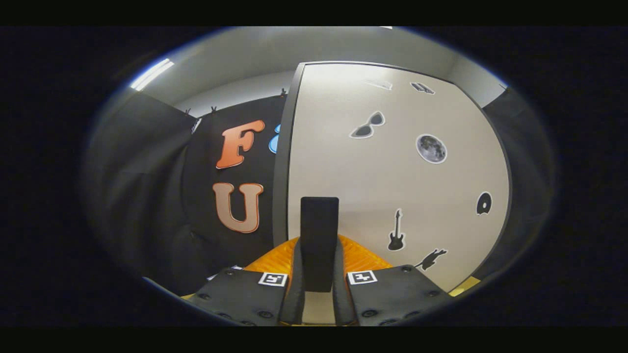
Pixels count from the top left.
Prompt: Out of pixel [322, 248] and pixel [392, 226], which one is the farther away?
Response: Pixel [392, 226].

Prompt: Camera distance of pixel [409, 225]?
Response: 6.5 inches.

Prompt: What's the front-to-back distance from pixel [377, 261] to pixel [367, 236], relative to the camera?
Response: 3.0 inches.

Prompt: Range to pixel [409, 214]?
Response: 6.6 inches.

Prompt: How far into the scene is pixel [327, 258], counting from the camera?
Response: 4.7 inches.

